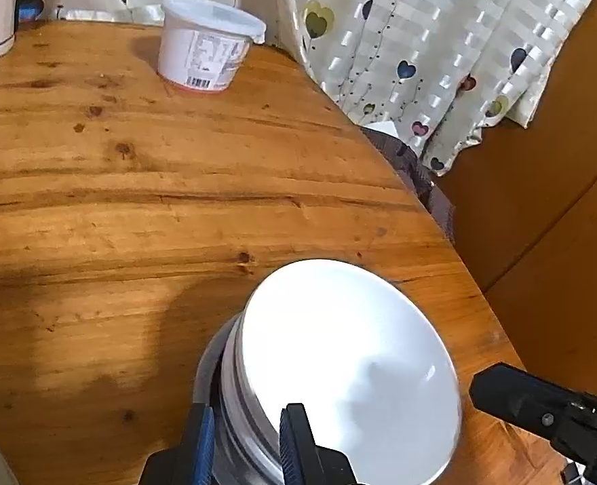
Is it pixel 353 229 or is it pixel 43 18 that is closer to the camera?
pixel 353 229

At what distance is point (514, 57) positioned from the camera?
2.638 feet

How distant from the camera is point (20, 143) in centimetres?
27.3

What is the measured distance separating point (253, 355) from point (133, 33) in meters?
0.542

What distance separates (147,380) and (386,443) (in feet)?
0.409

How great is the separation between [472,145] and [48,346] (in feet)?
3.537

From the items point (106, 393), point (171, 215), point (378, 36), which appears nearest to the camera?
point (106, 393)

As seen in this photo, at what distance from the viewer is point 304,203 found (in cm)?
36.8

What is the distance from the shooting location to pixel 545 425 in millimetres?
136

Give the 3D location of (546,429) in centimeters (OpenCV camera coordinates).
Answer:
(10.4, 6.9, 13.5)

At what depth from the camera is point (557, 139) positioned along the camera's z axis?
856mm

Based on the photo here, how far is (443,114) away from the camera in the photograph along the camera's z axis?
96.9 cm

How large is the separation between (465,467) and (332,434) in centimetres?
15.7

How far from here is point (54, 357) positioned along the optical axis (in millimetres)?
181

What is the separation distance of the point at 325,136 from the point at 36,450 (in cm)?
43.5

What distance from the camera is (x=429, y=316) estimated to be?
341mm

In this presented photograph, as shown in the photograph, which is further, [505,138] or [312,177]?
[505,138]

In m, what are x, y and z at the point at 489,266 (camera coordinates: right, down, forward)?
(0.512, 0.046, 1.033)

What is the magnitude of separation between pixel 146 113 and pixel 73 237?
7.00 inches

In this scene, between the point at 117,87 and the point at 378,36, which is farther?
the point at 378,36

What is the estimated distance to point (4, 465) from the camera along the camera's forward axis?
11.1cm

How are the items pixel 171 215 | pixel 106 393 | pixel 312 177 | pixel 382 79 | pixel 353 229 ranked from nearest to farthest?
pixel 106 393, pixel 171 215, pixel 353 229, pixel 312 177, pixel 382 79

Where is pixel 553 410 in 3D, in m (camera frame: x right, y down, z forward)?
(0.105, 0.061, 0.135)
